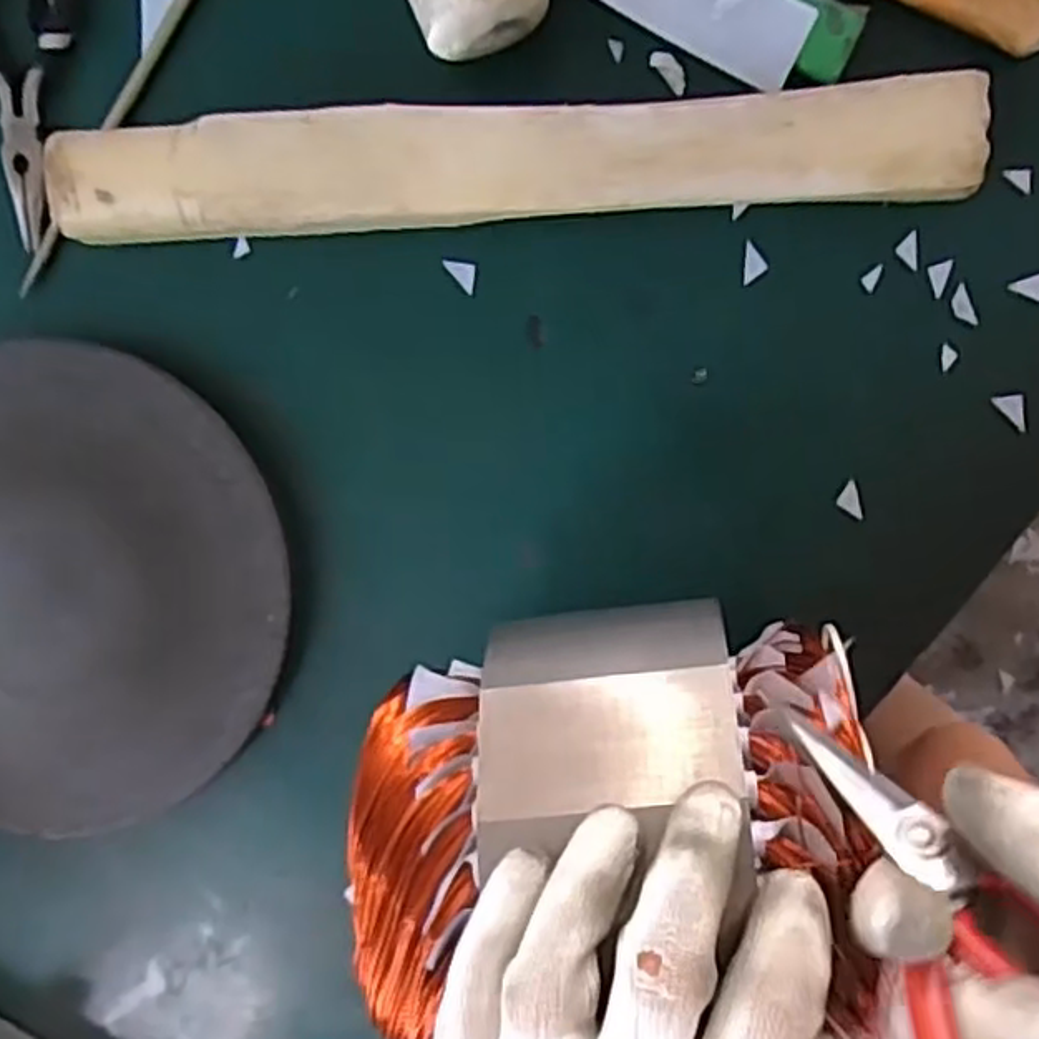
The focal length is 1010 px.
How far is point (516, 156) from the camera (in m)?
0.35
